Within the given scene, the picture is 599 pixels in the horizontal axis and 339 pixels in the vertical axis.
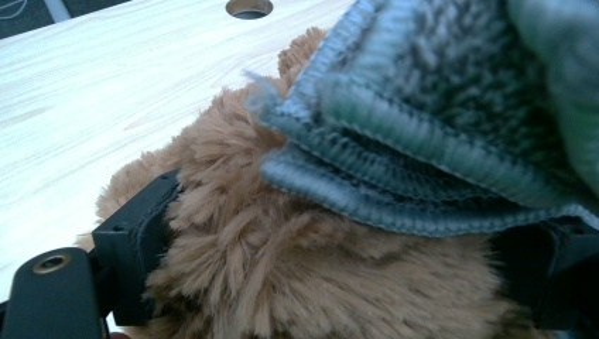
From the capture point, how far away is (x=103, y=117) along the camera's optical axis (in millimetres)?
225

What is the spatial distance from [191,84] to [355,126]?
22.6cm

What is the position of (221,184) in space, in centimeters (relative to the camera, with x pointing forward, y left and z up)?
(7.6, 1.9, -0.4)

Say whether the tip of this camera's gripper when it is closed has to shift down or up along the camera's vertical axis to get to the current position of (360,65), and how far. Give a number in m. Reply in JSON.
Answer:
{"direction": "up", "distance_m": 0.026}

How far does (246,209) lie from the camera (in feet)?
0.237

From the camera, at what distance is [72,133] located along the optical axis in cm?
21.6

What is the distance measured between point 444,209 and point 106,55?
0.303 metres

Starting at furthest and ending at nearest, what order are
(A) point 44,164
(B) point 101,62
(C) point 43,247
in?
1. (B) point 101,62
2. (A) point 44,164
3. (C) point 43,247

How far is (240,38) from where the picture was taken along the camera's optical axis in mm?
289

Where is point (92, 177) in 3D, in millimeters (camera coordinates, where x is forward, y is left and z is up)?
(196, 133, -5)

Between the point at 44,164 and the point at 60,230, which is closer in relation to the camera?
the point at 60,230

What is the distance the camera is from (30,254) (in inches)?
6.55

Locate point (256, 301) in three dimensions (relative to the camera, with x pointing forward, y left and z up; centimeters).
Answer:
(6.5, 0.9, -2.8)

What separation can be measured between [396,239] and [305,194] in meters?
0.023

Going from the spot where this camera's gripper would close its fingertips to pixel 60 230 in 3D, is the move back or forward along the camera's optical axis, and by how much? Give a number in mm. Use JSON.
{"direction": "forward", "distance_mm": 61}

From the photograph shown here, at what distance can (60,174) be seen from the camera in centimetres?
19.6

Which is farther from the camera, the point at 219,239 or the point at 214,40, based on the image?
the point at 214,40

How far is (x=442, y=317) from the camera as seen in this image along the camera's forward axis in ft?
0.218

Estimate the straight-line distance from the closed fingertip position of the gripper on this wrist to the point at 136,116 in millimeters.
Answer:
180

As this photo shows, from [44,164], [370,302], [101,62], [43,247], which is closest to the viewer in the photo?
[370,302]

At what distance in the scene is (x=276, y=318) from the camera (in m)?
0.064

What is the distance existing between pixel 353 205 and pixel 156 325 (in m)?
0.054

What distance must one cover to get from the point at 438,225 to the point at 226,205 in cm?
4.8

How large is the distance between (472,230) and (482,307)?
19mm

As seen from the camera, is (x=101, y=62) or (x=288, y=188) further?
(x=101, y=62)

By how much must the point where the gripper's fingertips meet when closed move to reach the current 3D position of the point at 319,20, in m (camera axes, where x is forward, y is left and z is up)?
(0.199, -0.011, 0.160)

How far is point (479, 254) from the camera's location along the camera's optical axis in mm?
72
